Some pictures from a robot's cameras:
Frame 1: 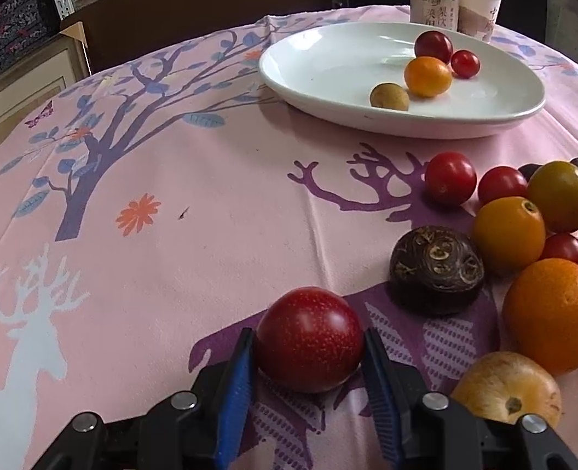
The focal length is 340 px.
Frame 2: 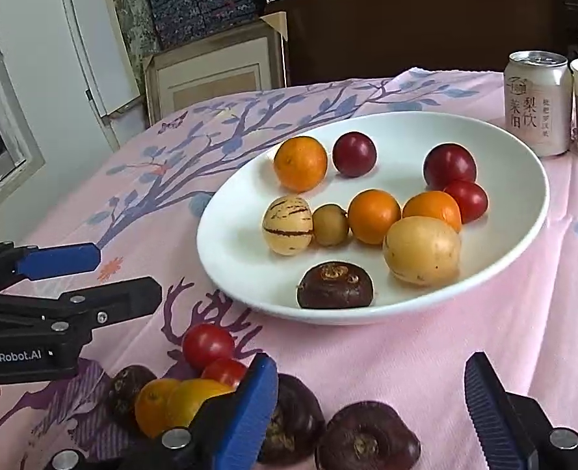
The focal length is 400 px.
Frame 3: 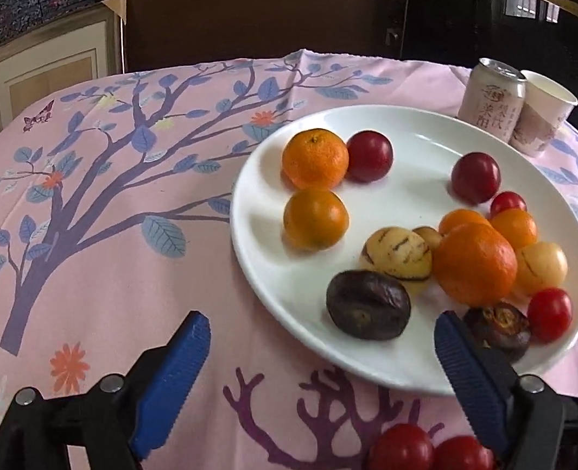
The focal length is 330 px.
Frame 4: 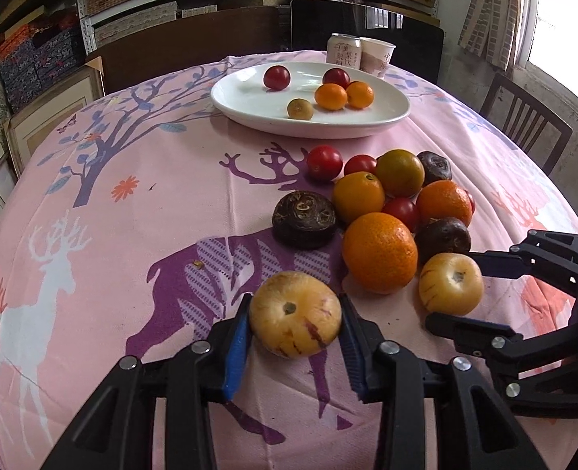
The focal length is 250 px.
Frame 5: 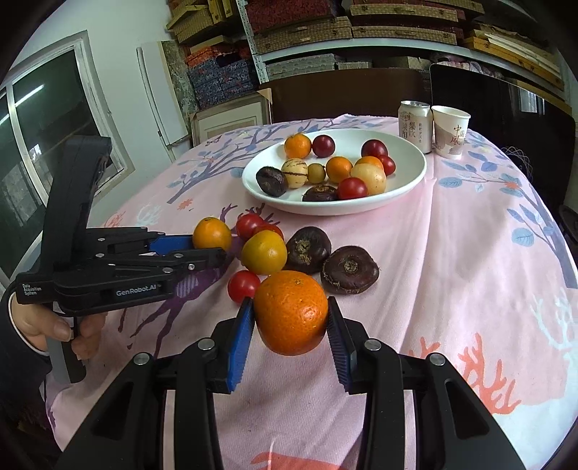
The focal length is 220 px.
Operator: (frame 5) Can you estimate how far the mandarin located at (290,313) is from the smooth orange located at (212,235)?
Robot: Around 12 cm, point to point.
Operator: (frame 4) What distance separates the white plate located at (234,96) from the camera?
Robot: Depth: 29 cm.
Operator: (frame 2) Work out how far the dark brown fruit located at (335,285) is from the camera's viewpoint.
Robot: That's 21 cm.
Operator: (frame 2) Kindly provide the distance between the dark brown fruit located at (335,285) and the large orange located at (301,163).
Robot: Looks like 15 cm.
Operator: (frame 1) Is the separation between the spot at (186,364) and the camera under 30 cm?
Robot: Yes.
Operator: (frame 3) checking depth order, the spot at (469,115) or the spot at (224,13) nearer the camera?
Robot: The spot at (469,115) is closer.
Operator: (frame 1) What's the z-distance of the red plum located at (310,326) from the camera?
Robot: I'd estimate 10 cm.
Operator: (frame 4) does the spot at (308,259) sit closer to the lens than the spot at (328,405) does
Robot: No.
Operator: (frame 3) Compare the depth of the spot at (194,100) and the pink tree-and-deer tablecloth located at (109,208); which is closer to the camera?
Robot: Should be the pink tree-and-deer tablecloth located at (109,208).
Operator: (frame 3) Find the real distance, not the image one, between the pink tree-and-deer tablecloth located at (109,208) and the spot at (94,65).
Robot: They're about 91 cm apart.
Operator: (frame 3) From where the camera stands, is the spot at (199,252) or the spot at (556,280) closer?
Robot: The spot at (556,280) is nearer.
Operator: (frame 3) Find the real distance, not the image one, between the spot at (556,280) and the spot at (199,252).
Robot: That's roughly 23 cm.
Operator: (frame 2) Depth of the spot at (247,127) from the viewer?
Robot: Somewhere near 55 cm.
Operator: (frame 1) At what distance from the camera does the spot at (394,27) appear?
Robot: I'd say 34 cm.
